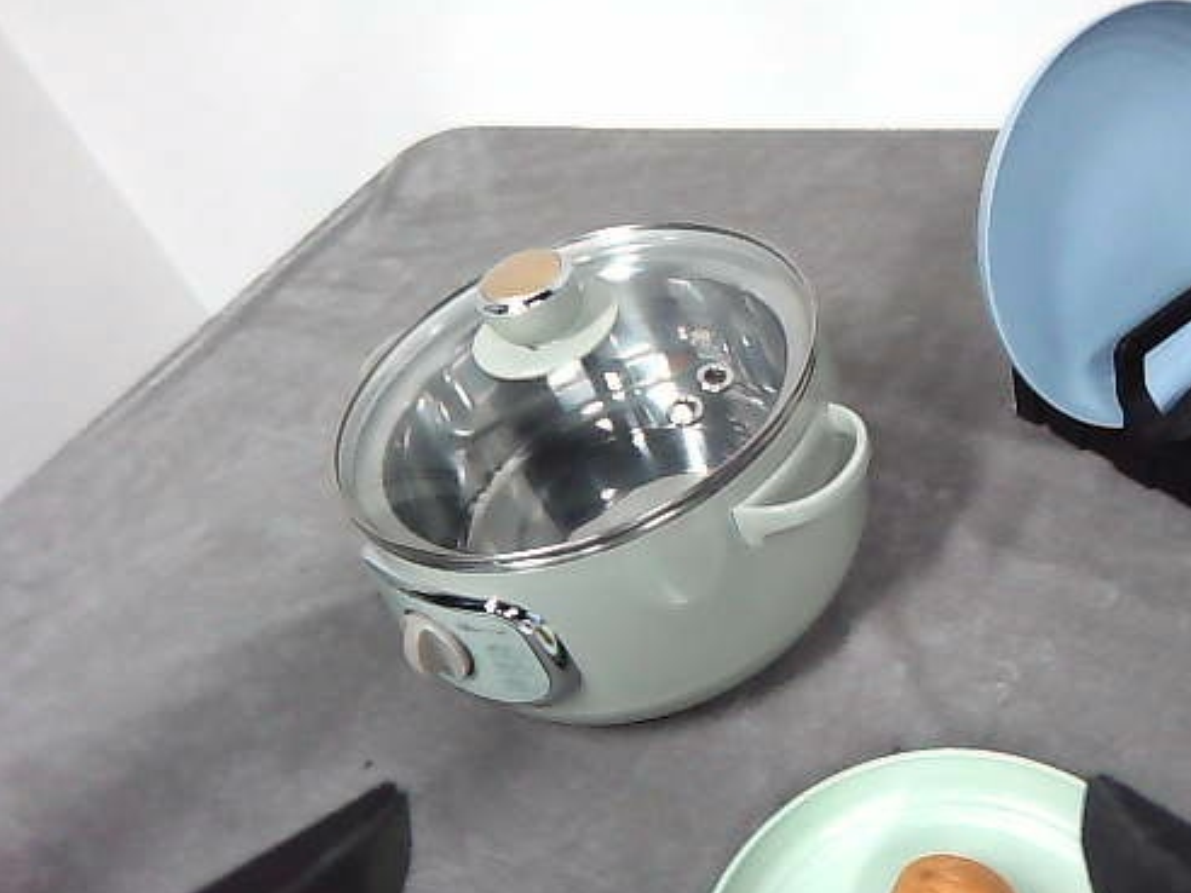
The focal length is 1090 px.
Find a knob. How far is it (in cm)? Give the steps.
Location: (432, 652)
Opposite edges: (403, 632), (470, 672)
Apparent size = √((470 - 403)² + (672 - 632)²) = 78 px
Real size ≈ 3.4 cm
Depth = focal length × real size / apparent size = 1090 × 3.4 / 78 = 47.5 cm
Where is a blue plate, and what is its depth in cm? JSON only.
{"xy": [1148, 156], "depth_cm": 55.0}
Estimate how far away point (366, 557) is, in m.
0.498
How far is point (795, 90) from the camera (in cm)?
90.1
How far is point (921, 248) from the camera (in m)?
0.755
